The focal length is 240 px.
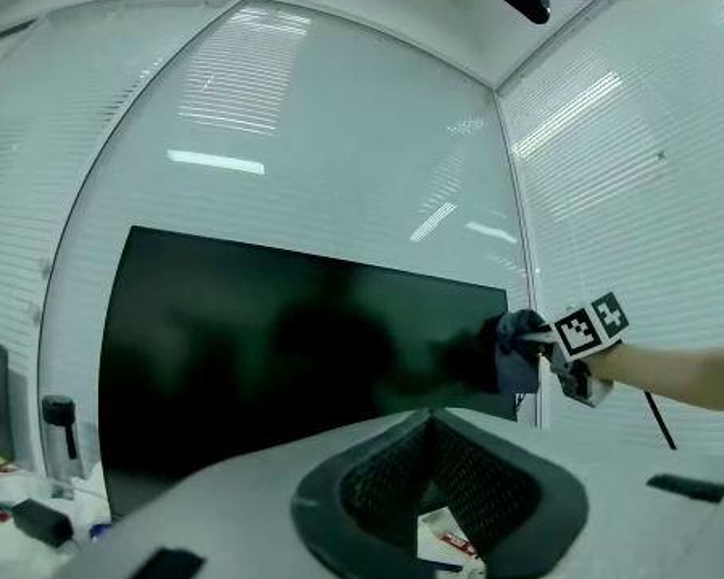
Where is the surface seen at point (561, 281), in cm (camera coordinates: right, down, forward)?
(60.0, -2.7, 57.9)

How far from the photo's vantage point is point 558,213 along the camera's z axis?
60.6cm

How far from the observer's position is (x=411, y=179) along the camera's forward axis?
0.652 meters

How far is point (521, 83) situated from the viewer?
78.9cm

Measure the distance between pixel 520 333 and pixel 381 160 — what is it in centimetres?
56.8

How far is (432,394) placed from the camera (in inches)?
12.95

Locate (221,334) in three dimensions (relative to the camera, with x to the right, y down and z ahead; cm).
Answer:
(-16.5, 5.1, 27.8)

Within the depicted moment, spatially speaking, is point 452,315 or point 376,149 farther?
point 376,149

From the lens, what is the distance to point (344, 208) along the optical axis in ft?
1.894

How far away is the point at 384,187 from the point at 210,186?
1.358 ft

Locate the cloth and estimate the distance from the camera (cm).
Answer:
[520,352], 35.9 cm

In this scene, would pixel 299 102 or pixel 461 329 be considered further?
pixel 299 102

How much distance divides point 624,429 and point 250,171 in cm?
109.8

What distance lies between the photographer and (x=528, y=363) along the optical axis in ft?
1.147

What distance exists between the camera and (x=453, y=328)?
0.367 meters

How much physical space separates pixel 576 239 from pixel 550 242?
9.4 centimetres

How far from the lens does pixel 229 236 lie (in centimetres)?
49.4

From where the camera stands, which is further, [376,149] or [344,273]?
[376,149]
